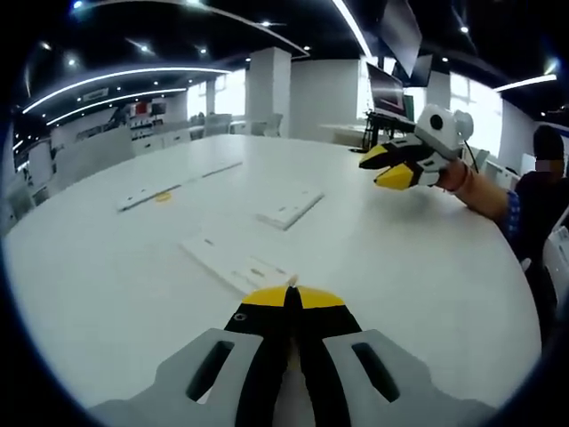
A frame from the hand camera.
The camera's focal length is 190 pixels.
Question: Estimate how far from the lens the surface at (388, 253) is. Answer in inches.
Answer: Its depth is about 7.2 inches.

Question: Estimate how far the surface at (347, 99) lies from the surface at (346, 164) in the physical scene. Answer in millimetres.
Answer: I'd say 4296 millimetres.

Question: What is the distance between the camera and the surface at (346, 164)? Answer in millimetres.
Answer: Roughly 506 millimetres from the viewpoint.

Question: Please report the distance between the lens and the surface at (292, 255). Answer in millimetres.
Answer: Around 186 millimetres.

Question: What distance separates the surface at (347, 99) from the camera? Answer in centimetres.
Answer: 379.4 centimetres from the camera.

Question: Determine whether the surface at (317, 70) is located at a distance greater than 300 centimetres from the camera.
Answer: Yep

